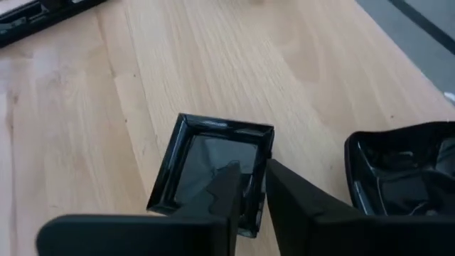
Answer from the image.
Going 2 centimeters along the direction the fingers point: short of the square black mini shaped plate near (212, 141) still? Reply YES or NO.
YES
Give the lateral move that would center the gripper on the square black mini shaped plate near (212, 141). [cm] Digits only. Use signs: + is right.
-2.1
